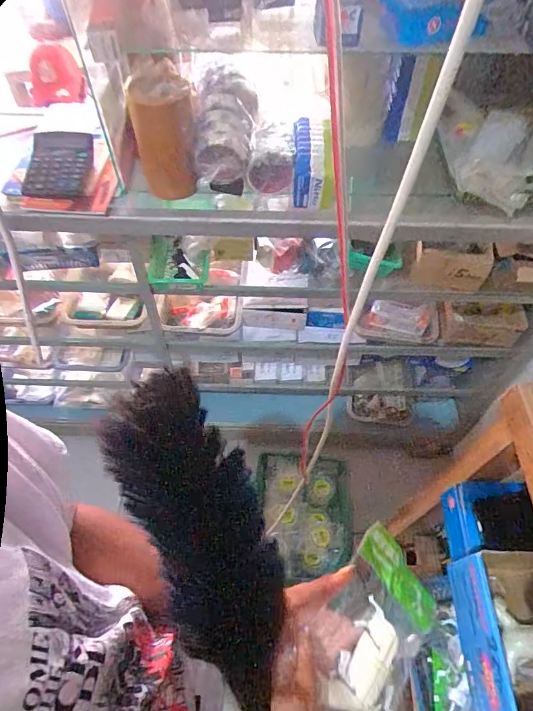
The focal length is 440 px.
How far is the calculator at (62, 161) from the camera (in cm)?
87.0
